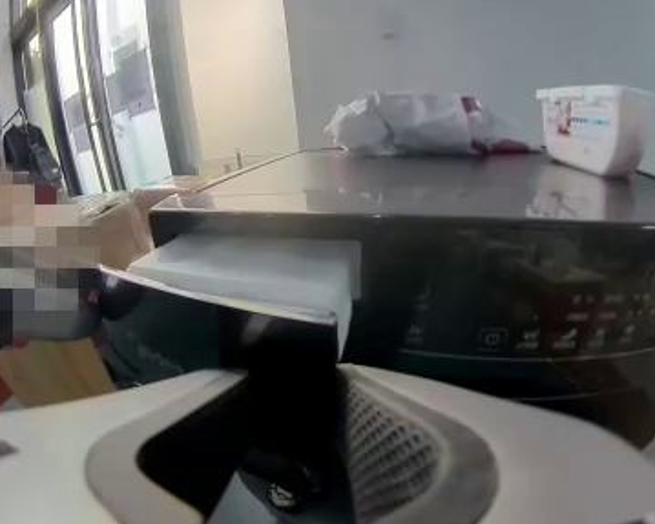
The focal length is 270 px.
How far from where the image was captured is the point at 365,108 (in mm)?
390

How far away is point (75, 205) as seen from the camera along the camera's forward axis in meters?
0.500

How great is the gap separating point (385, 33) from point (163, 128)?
55.98 inches

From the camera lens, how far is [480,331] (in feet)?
0.550

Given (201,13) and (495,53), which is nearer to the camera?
(495,53)

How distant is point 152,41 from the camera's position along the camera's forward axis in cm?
115.2

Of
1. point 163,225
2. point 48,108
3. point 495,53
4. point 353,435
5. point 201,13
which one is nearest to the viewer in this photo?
point 353,435

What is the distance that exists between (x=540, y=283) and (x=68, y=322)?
27.1cm

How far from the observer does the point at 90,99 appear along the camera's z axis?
142.9cm

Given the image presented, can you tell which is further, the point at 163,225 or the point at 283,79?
the point at 283,79

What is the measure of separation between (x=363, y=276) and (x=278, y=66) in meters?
1.379

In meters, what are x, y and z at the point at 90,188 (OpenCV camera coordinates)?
(-2.124, -0.615, 1.873)

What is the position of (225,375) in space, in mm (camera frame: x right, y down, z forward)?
(-37, 43, 95)

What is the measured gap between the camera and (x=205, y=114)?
135.2 centimetres

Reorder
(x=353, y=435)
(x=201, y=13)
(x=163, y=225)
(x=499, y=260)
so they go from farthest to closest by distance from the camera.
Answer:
1. (x=201, y=13)
2. (x=163, y=225)
3. (x=499, y=260)
4. (x=353, y=435)

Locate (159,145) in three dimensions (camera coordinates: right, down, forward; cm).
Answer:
(-111.2, -76.9, 151.7)

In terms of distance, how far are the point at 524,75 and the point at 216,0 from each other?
5.011ft

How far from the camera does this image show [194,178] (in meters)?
1.391

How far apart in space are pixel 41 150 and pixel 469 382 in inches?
119.98

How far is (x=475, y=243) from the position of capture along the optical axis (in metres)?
0.150

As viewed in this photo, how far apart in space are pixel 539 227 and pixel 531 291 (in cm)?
3.8

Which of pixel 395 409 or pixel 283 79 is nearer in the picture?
pixel 395 409

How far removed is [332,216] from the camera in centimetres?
17.1
